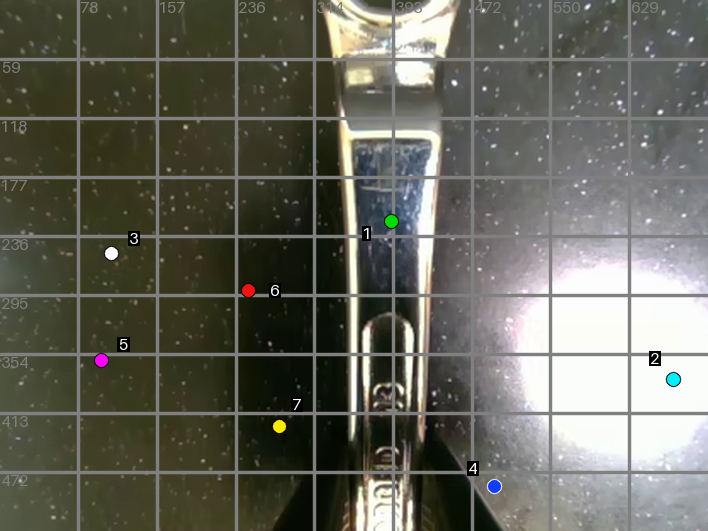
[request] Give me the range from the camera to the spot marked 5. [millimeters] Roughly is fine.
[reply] 98mm
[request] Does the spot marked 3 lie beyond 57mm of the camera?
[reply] Yep
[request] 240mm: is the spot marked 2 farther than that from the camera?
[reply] Nope
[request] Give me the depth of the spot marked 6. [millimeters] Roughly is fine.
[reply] 95mm
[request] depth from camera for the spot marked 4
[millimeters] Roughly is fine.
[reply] 100mm
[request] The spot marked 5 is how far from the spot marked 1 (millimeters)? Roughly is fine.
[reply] 57mm
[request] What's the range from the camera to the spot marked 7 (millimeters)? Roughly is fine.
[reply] 99mm
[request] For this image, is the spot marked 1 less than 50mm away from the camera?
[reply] Nope
